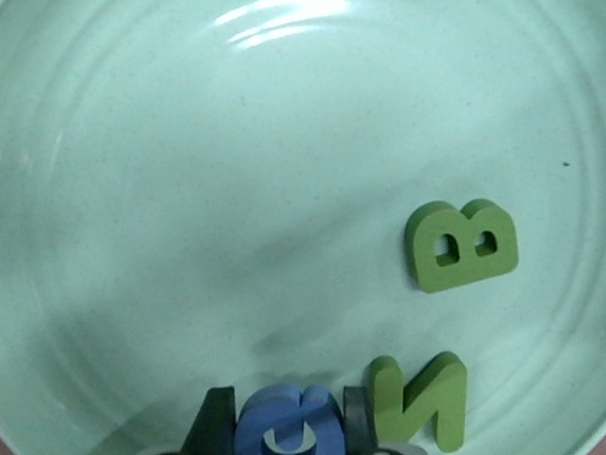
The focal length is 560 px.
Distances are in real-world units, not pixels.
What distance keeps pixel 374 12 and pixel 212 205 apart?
6.8 centimetres

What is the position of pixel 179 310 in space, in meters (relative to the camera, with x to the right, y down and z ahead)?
(-0.036, 0.024, 0.166)

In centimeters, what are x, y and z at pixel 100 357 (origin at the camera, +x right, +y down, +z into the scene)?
(-5.9, 3.8, 16.5)

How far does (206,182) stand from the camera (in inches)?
6.11

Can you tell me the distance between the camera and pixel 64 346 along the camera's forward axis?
16.0cm

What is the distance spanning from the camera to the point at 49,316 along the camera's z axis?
157 mm

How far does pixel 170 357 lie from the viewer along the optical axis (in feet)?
0.557

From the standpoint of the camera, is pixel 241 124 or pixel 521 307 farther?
pixel 521 307

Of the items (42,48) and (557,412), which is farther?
(557,412)

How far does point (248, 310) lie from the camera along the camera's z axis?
0.168 meters

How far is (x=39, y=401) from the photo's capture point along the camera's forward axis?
0.154 metres

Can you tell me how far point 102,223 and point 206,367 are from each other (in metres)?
0.053

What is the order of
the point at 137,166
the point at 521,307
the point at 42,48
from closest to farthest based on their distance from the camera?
1. the point at 42,48
2. the point at 137,166
3. the point at 521,307

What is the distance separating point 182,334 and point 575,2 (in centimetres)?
14.1

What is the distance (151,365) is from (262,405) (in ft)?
0.144

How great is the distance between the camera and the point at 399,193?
161 millimetres

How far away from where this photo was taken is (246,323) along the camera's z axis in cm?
16.9

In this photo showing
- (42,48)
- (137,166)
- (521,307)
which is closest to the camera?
(42,48)

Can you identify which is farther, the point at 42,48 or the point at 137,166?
the point at 137,166

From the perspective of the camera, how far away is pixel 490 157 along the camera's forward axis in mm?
159

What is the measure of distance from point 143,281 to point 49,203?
33 millimetres

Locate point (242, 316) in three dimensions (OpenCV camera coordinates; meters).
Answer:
(-0.018, 0.026, 0.168)

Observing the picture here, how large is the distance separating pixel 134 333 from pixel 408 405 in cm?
8.7
